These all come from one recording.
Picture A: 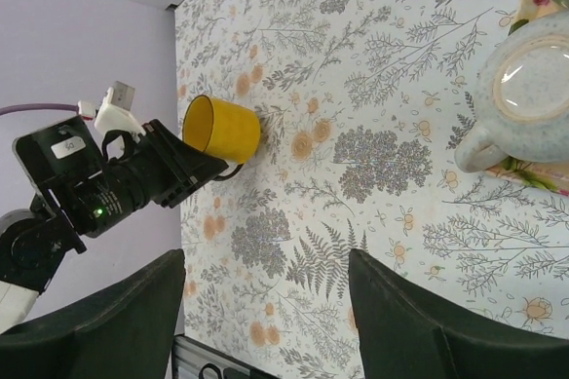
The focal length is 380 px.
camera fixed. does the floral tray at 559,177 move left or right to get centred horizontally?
left
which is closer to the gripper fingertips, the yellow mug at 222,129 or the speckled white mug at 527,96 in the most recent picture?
speckled white mug
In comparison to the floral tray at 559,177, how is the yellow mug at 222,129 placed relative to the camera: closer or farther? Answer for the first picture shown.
farther
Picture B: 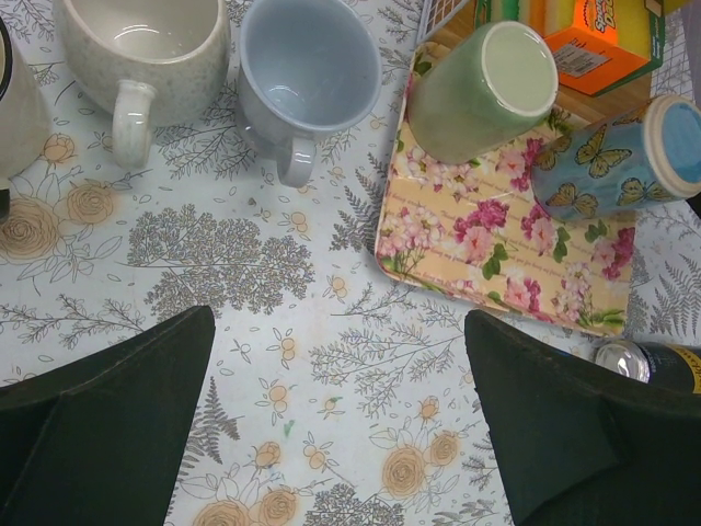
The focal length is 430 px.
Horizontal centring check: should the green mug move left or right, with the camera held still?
left
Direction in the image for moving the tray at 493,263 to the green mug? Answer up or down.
up
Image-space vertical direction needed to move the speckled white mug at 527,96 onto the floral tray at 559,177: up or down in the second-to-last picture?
down
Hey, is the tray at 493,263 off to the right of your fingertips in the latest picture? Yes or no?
Yes.
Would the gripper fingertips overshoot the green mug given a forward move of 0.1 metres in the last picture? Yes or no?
No.
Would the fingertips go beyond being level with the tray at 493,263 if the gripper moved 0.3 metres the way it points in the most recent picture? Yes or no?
Yes.
